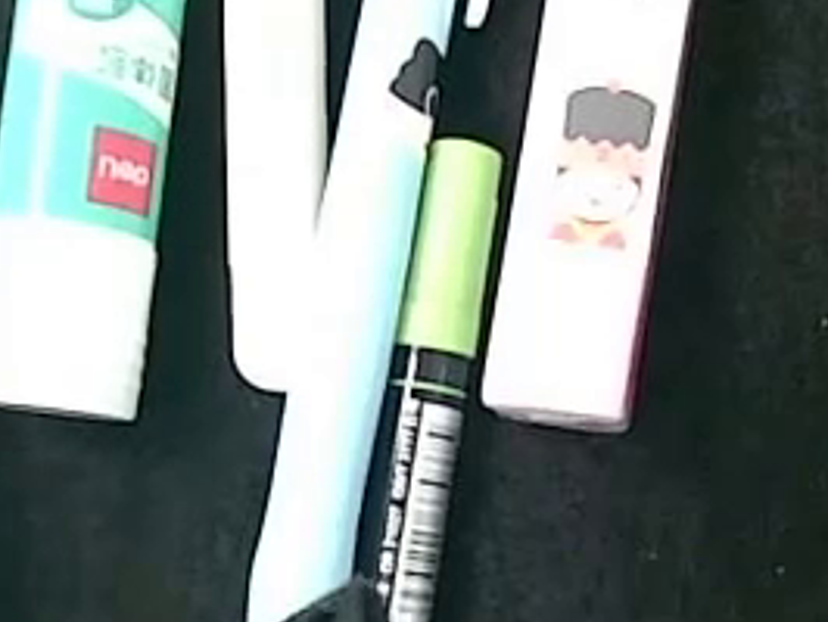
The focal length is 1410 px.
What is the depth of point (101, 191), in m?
0.165
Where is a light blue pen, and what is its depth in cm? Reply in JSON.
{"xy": [387, 188], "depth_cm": 16.3}
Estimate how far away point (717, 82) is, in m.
0.169
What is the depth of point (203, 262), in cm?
17.9
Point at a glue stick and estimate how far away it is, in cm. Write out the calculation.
Position in the image: (91, 110)
Opposite edges: (7, 57), (174, 76)
Size in the image = sqrt((174 - 7)^2 + (76 - 57)^2) = 168 px
Actual size ≈ 1.9 cm
Distance = focal length * actual size / size in the image = 1410 * 1.9 / 168 = 15.9 cm
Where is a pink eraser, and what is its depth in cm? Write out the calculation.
Position in the image: (596, 150)
Opposite edges: (524, 147), (665, 169)
Size in the image = sqrt((665 - 524)^2 + (169 - 147)^2) = 143 px
Actual size ≈ 1.6 cm
Distance = focal length * actual size / size in the image = 1410 * 1.6 / 143 = 15.8 cm
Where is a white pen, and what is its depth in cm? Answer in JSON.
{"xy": [269, 26], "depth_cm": 17.1}
